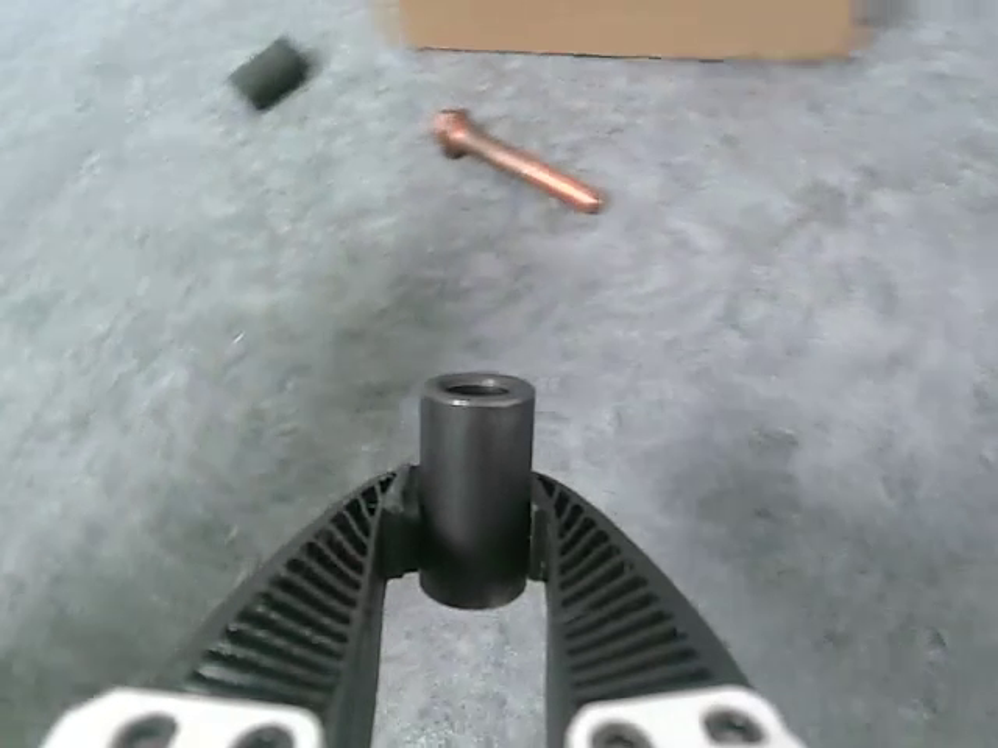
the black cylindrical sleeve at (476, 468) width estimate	0.8 inches
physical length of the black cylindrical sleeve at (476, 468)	1.7 inches
